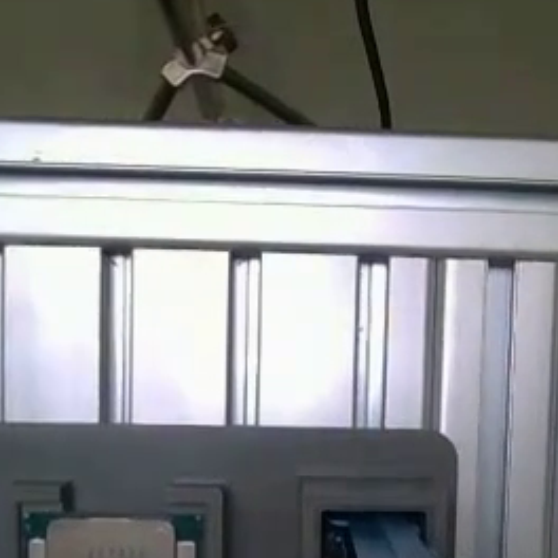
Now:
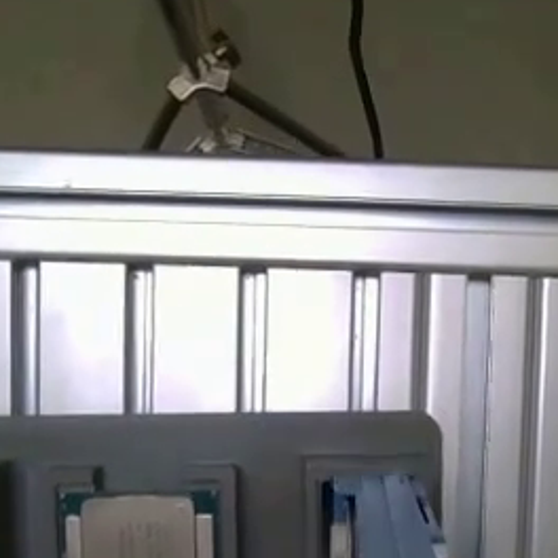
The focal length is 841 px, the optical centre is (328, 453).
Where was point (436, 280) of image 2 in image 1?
[452, 265]
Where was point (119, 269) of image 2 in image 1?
[94, 253]
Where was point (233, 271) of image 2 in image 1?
[223, 256]
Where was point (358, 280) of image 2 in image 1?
[363, 265]
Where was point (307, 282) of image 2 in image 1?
[306, 268]
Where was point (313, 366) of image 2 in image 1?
[313, 363]
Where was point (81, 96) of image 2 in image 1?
[73, 89]
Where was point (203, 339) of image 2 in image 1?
[188, 332]
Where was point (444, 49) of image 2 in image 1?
[448, 41]
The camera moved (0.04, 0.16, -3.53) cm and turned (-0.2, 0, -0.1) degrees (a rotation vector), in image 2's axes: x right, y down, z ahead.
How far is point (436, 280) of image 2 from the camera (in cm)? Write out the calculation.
In image 1: (452, 265)
Lens distortion: small
Without the rotation = (452, 265) rotated by (0.2, 0, 0.1) degrees = (452, 262)
Parallax in y = 262 - 280 = -18 px
Pixels from centre = 262 - 453 = -191 px
Depth = (focal length * move down - pixels from centre * move ahead) / parallax = (841 * 0.16 - (-191) * (-3.53)) / (-18) = (134.56 - 674.23) / (-18) = -539.67 / (-18) = 30.0 cm
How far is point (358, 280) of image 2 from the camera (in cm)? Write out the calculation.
In image 1: (363, 265)
Lens distortion: small
Without the rotation = (363, 265) rotated by (0.2, 0, 0.1) degrees = (363, 262)
Parallax in y = 262 - 280 = -18 px
Pixels from centre = 262 - 453 = -191 px
Depth = (focal length * move down - pixels from centre * move ahead) / parallax = (841 * 0.16 - (-191) * (-3.53)) / (-18) = (134.56 - 674.23) / (-18) = -539.67 / (-18) = 30.0 cm
